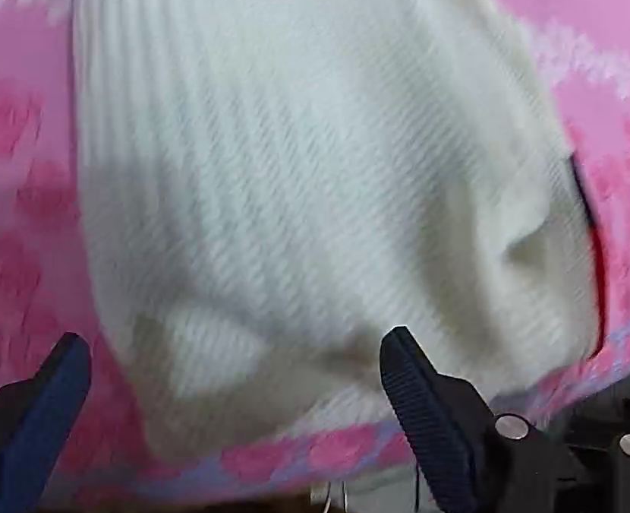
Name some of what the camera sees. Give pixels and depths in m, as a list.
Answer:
- white knit sweater [295, 140]: 0.204 m

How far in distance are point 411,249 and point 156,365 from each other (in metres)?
0.12

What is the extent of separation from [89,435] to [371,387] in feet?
0.37

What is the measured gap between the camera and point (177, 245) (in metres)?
0.17

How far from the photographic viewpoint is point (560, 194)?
0.24m

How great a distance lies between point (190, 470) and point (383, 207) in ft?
0.46

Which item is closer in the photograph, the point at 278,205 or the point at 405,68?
the point at 278,205

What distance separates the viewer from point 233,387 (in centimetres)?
16.9

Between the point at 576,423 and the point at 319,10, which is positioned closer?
the point at 319,10

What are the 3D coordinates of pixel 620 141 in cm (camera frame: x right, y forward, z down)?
(29.2, 35.9, -9.5)

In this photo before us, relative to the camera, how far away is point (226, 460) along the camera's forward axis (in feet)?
0.58

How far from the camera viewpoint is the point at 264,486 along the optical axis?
183 mm

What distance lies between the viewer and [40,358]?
0.15 meters

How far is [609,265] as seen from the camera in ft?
1.00

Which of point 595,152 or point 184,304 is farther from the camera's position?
point 595,152

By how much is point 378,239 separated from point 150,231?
98 millimetres

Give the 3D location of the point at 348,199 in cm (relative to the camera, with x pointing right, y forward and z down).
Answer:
(1.5, 20.7, -2.5)

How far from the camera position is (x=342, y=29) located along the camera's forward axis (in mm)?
229
